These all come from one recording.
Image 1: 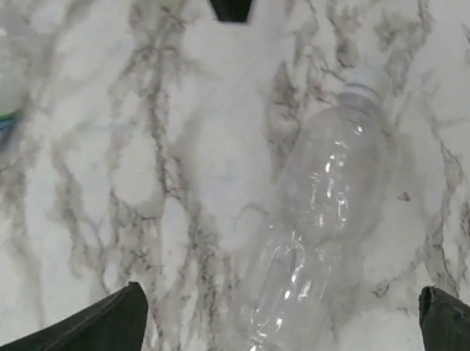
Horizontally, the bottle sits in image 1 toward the right.
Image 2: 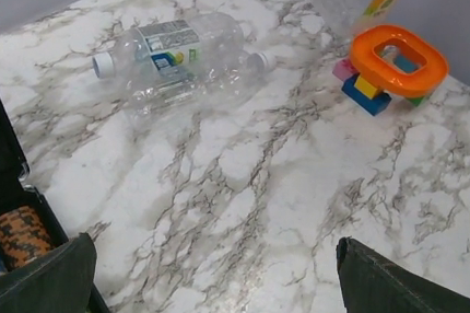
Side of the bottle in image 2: left.
